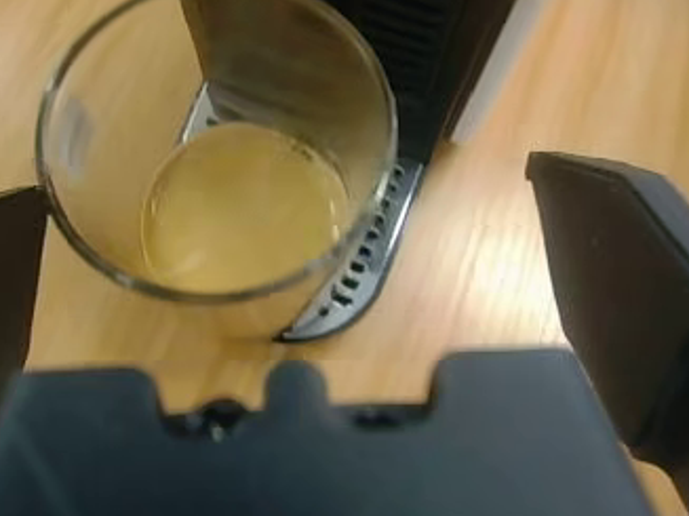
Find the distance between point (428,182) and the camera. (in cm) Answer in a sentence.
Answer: In camera coordinates, point (428,182) has a depth of 23.6 cm.
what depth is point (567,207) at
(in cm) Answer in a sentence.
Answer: In this image, the depth of point (567,207) is roughly 11.0 cm.
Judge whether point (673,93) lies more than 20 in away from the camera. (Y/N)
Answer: N.
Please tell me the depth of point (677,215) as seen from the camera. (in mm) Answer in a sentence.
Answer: In this image, the depth of point (677,215) is roughly 90 mm.
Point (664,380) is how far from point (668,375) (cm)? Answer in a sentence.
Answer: In the real scene, point (668,375) and point (664,380) are separated by 0.1 cm, point to point.
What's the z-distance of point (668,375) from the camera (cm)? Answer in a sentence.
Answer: Along the camera's viewing axis, point (668,375) is 8.4 cm out.
